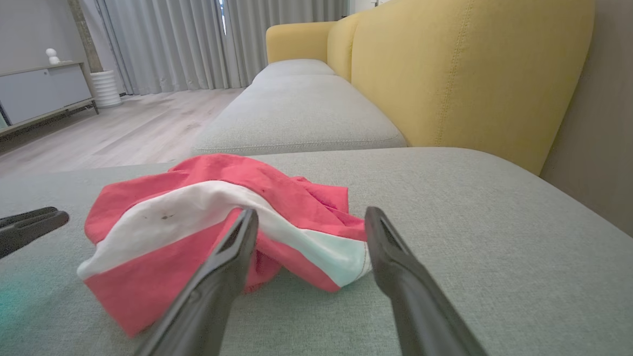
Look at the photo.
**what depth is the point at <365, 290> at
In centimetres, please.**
20.2 cm

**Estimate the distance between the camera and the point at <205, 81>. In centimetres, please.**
349.1 cm

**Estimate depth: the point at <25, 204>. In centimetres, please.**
32.2 cm

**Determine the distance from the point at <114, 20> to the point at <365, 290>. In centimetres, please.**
427.9 cm

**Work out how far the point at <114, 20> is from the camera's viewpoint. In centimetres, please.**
310.8 cm

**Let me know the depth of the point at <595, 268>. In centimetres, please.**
22.3 cm

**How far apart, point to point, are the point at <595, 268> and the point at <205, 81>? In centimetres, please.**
391.5 cm

